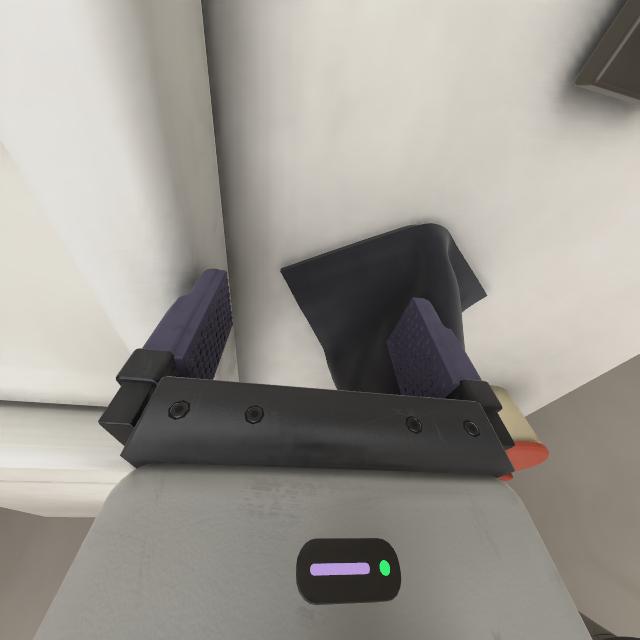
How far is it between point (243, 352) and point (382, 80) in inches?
9.21

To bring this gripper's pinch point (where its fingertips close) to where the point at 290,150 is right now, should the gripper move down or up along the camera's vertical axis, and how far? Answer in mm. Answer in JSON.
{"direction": "up", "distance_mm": 89}

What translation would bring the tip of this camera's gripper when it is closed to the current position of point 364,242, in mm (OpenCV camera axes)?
(32, -49, 31)

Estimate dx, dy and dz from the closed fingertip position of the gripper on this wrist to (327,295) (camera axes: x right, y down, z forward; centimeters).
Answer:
(0.7, -1.5, 6.3)

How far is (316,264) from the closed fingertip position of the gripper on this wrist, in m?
0.056

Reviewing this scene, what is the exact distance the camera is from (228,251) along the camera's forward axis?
0.171 metres

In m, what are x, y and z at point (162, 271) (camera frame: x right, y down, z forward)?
(-0.069, -0.021, 0.103)

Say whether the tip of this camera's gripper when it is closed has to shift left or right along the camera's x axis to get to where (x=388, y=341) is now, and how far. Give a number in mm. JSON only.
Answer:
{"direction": "right", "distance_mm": 43}

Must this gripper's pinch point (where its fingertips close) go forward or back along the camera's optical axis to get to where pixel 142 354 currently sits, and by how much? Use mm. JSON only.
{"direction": "back", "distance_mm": 60}

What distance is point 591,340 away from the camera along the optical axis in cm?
24.8

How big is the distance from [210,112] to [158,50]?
0.042m

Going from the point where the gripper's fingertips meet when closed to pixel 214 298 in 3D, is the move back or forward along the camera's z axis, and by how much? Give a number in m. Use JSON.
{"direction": "back", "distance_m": 0.033}

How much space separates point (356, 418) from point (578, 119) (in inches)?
7.51

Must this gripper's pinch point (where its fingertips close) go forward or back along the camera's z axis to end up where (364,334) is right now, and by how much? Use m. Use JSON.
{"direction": "forward", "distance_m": 0.078}

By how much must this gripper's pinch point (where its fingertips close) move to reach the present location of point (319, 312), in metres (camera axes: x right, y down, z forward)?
(0.001, -0.002, 0.076)

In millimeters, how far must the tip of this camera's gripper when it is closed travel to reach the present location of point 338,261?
58

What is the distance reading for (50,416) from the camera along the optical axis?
0.988ft

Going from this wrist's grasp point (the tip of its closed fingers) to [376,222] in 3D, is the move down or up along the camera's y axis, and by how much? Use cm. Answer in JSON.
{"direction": "up", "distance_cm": 6.1}

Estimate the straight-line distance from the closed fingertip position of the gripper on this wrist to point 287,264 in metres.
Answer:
0.065

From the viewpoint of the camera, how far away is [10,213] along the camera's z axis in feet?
0.468
